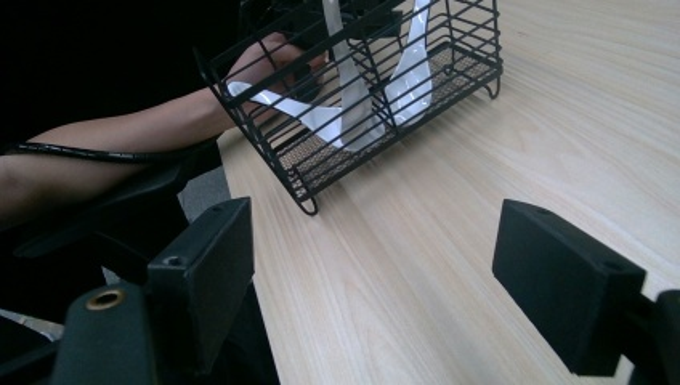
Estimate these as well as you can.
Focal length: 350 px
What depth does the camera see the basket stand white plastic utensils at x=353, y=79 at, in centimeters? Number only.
23.5
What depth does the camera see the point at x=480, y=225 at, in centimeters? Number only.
24.0
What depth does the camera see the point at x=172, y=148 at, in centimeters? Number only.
38.4
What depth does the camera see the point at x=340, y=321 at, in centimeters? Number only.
23.7
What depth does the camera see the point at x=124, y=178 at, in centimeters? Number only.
38.2
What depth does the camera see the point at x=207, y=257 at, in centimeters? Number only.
7.2
